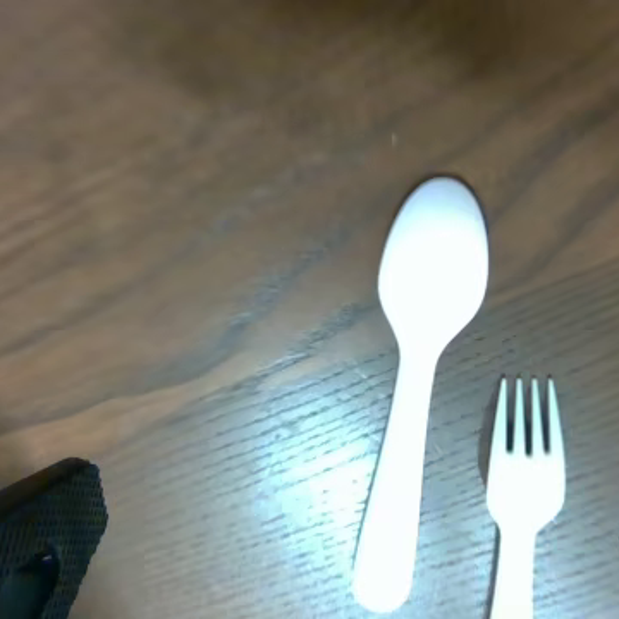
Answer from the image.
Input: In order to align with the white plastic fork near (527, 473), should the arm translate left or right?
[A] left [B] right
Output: [B] right
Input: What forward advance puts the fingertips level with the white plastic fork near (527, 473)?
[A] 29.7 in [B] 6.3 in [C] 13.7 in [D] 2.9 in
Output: [D] 2.9 in
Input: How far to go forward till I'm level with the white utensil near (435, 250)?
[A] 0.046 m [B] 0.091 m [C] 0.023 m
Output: [B] 0.091 m
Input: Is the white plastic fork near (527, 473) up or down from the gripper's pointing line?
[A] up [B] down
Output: [B] down
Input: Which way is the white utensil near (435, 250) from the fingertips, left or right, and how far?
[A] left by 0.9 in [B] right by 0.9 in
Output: [B] right by 0.9 in
